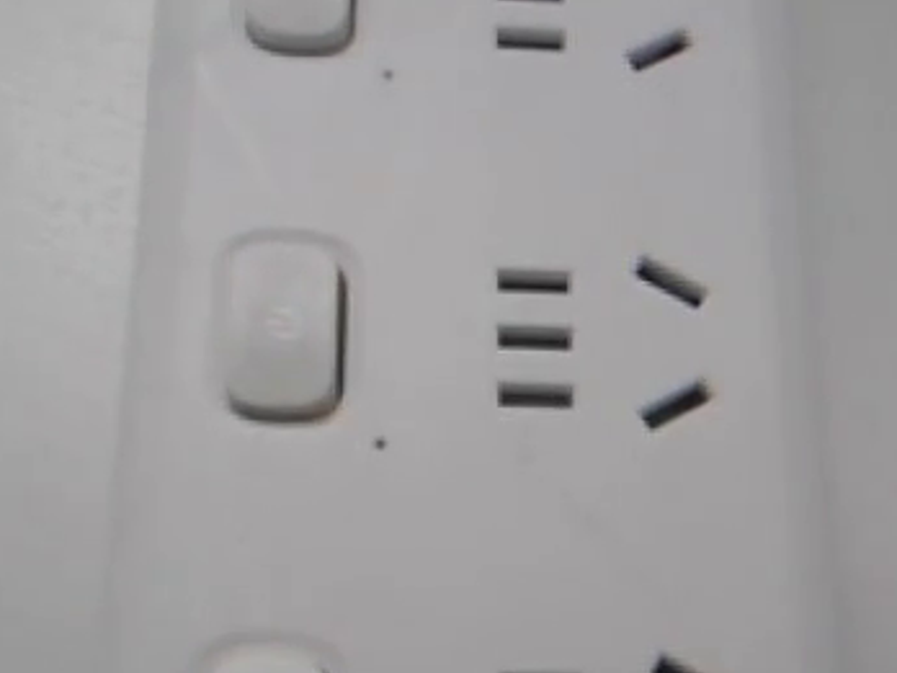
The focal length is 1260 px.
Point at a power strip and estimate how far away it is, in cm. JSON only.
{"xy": [478, 594], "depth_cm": 11.8}
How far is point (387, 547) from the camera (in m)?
0.119
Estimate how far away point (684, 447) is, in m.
0.124
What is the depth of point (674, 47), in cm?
13.9
